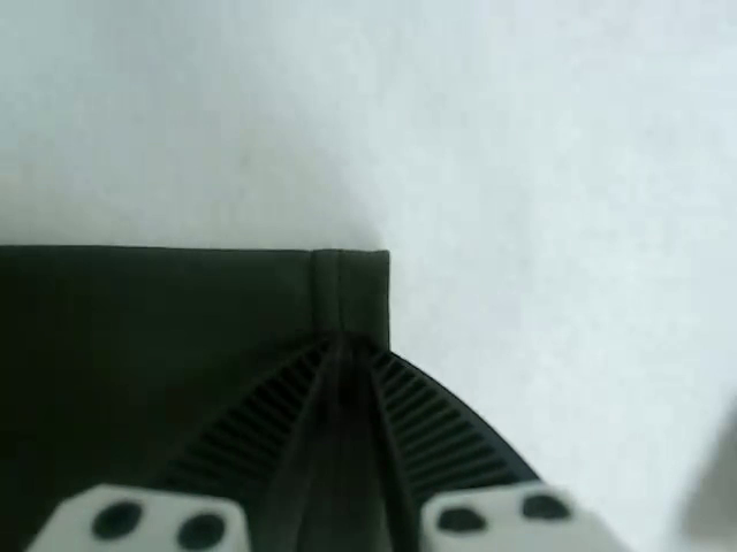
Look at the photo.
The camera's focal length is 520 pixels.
The point at x=57, y=155 vs the point at x=538, y=503: is the first one nearer the camera?
Answer:
No
Compared with the point at x=234, y=446, is the point at x=86, y=534 closer to the camera?
Answer:
Yes
what depth is the point at x=638, y=534 at
Use mm.
Answer:
Around 144mm
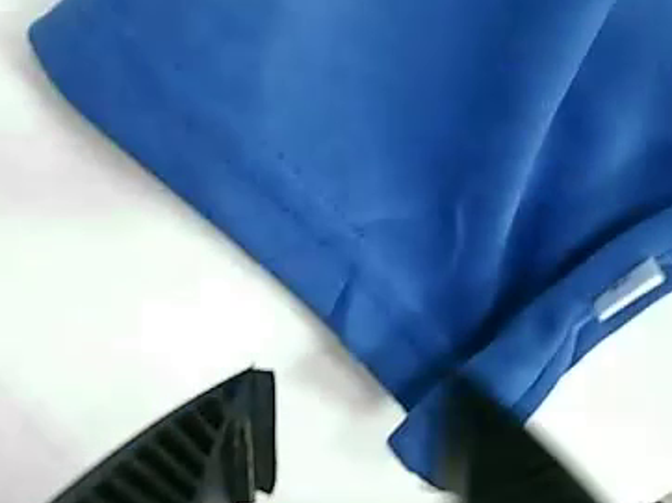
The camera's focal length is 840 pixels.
The point at x=49, y=405 vs the point at x=568, y=69: is the first one nearer the camera?
Answer:
No
Compared with the point at x=186, y=104, is the point at x=93, y=320 closer to the camera?
Answer:
No
what depth is the point at x=526, y=151 at
Use mm.
Answer:
Around 181mm
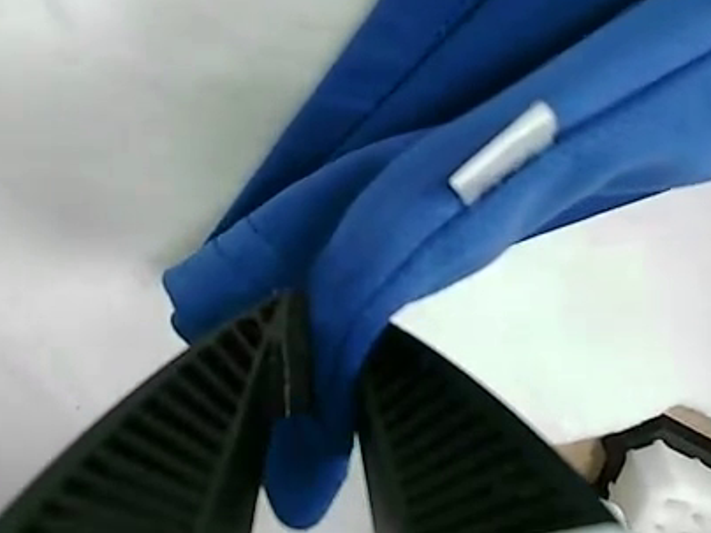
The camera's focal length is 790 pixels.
The point at x=451, y=532 vs the point at x=708, y=204: is the first one nearer the camera?
Answer:
Yes
Compared with the point at x=544, y=162, is the point at x=120, y=171 closer to the camera?
Answer:
No
what depth is the point at x=259, y=430 at
Use mm.
Answer:
Around 115mm
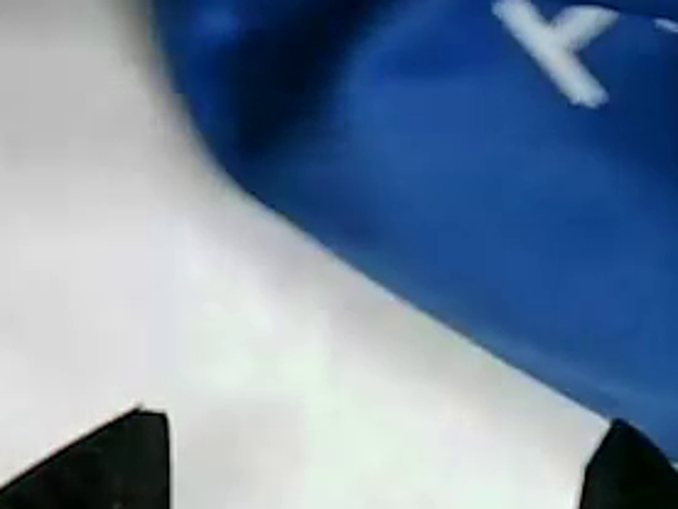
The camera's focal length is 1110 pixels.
The point at x=60, y=114 vs the point at x=519, y=382: is the first one nearer the camera?
Answer:
Yes
Compared with the point at x=499, y=436, is the point at x=671, y=11 closer to the camera?
Answer:
Yes
what depth is the point at x=536, y=30 at
Use mm.
Answer:
Around 163mm
